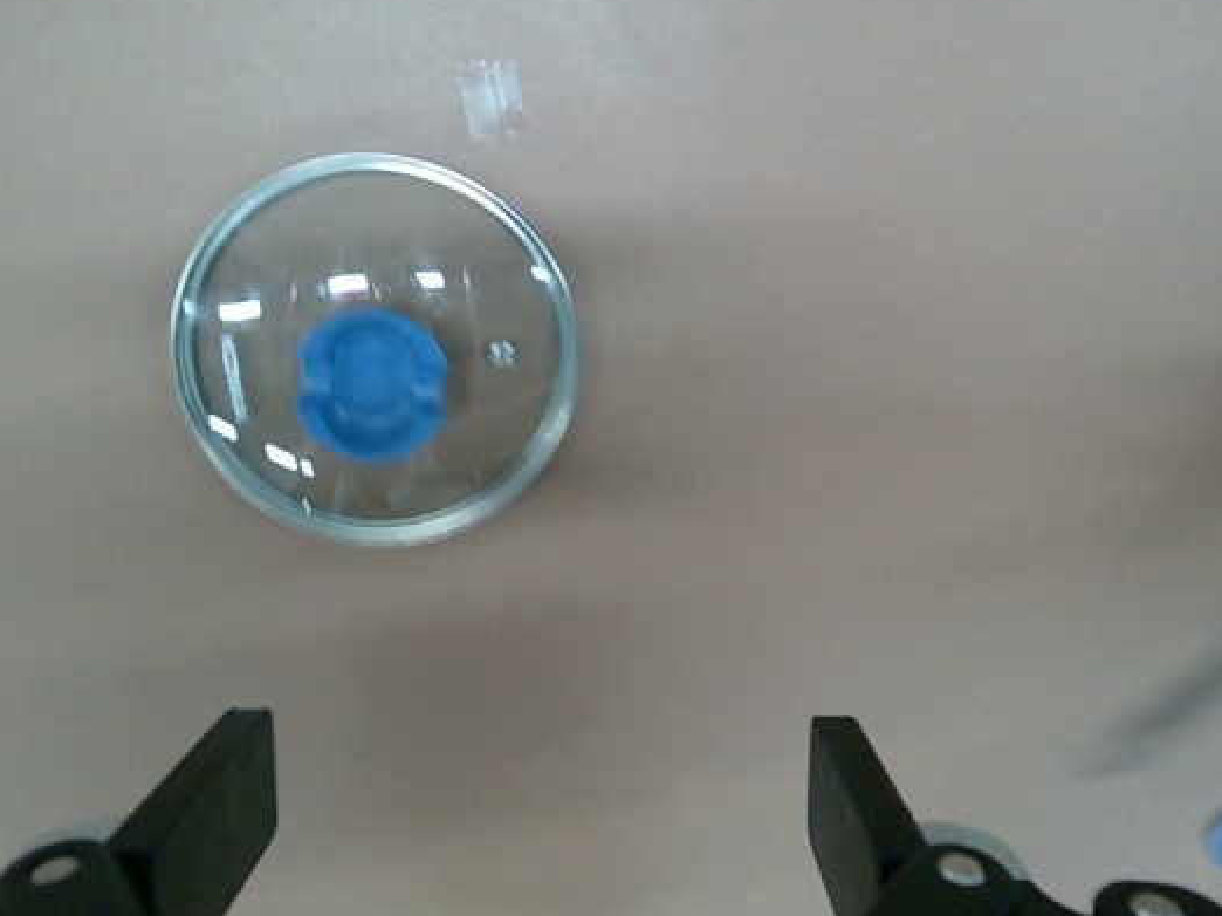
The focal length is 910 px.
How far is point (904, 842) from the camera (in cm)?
11.3
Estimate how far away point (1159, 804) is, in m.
0.550
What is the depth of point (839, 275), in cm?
42.2
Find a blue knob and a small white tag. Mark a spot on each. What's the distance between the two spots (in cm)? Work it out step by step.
Blue knob: at (371, 401), depth ≈ 38.0 cm
Small white tag: at (490, 83), depth ≈ 37.5 cm
Gap across the image ≈ 14.1 cm
Depth gap = 38.0 - 37.5 = 0.5 cm
Total distance = √(gap across the image² + depth gap²) = √(14.1² + 0.5²) = 14.1 cm
